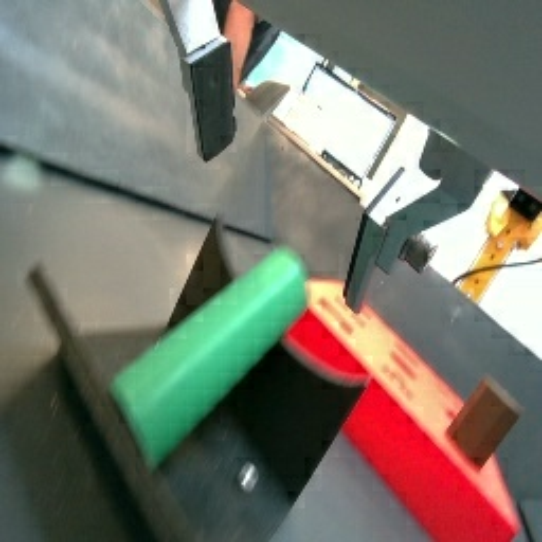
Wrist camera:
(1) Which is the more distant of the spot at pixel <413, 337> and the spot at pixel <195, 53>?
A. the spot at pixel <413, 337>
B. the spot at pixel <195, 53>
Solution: A
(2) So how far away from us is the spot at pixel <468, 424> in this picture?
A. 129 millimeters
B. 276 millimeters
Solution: B
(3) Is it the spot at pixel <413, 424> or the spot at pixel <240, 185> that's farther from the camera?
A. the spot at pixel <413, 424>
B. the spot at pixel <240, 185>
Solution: B
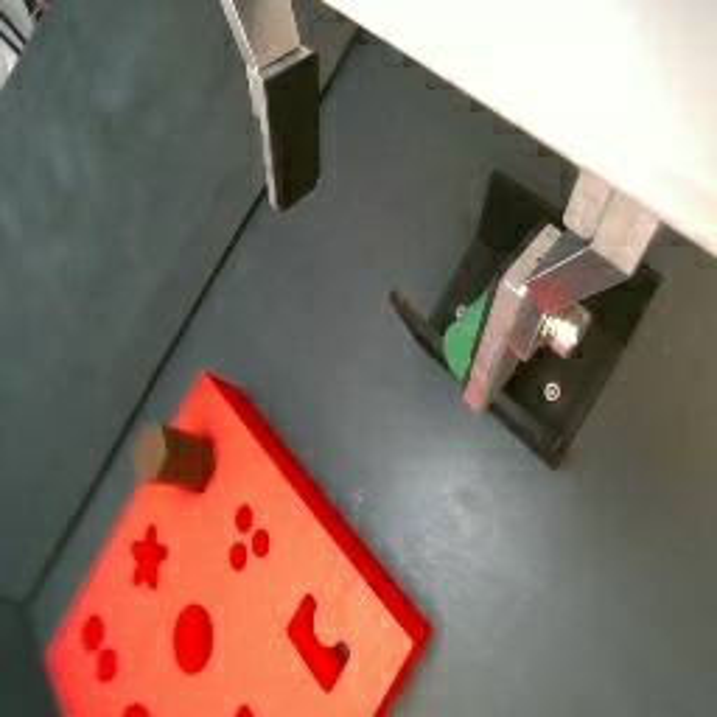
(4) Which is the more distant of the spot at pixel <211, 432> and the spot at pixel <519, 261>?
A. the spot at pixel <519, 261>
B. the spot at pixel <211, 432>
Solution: B
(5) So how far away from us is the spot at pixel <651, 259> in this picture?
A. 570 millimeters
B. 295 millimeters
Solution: B
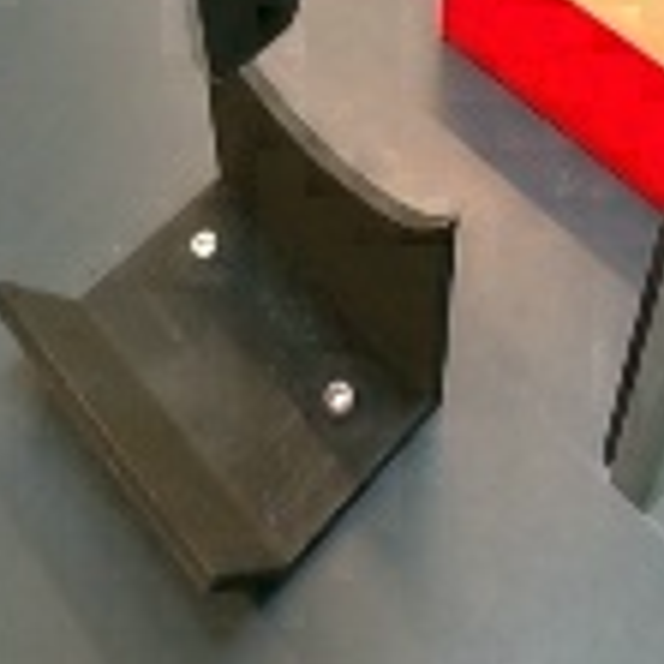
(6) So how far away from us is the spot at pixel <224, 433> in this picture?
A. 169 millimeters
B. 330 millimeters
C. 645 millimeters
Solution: B
